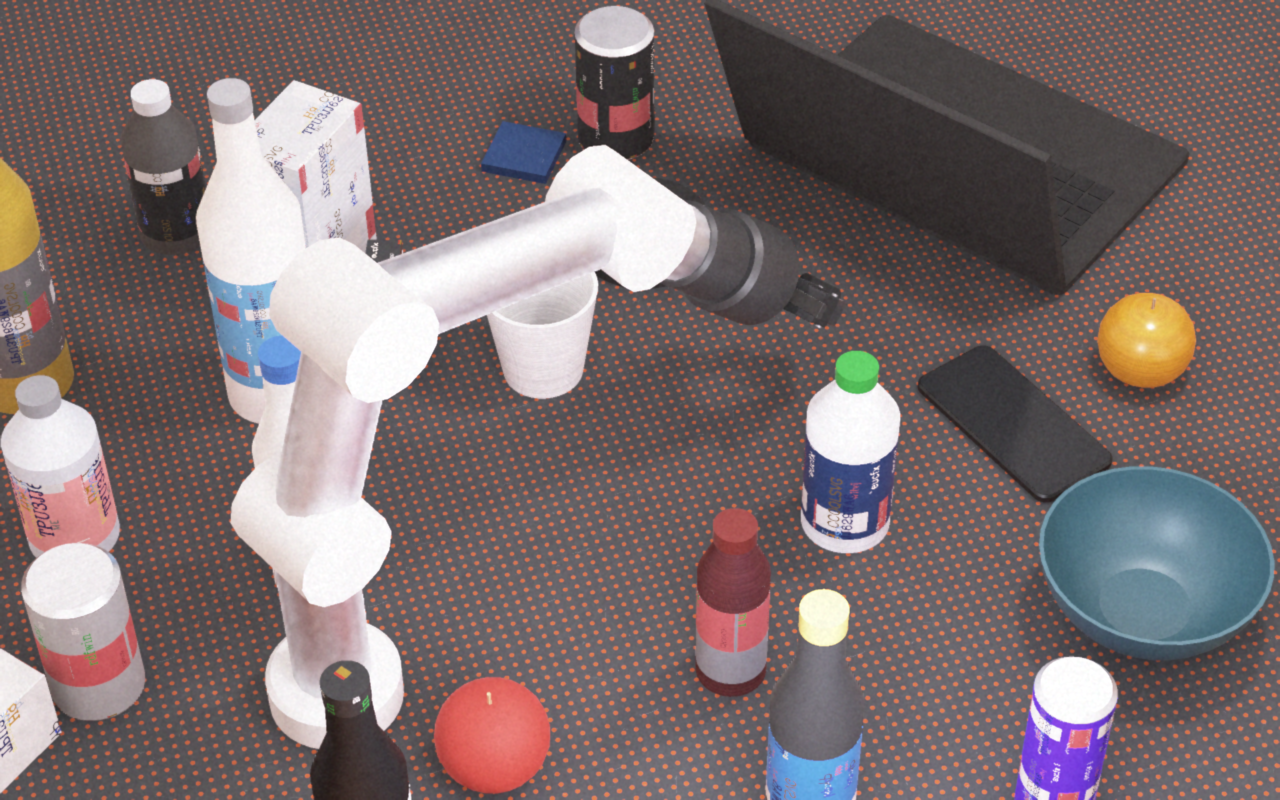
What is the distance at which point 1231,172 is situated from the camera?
2.155 m

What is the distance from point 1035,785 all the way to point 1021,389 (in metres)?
0.404

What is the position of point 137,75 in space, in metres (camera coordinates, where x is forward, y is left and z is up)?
(2.254, 0.448, 0.289)

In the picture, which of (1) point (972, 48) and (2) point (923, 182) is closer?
(2) point (923, 182)

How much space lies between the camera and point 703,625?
5.695 ft

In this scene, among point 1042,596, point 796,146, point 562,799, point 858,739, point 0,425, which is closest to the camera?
point 858,739

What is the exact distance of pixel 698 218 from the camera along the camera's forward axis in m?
1.775

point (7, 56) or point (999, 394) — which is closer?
point (999, 394)

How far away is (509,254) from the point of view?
162.3 centimetres

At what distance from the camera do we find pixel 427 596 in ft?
6.043

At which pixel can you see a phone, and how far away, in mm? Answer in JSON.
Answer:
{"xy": [1014, 423], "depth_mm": 1945}

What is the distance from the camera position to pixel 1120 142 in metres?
2.165

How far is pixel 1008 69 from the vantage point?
2233 millimetres

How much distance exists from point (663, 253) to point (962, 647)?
1.176ft

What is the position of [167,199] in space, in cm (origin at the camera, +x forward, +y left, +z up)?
(204.9, 38.3, 16.3)

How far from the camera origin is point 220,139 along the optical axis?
5.853 ft

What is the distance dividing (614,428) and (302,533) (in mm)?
407

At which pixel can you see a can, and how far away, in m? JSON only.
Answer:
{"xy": [1067, 731], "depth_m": 1.609}

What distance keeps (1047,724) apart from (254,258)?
0.660 metres
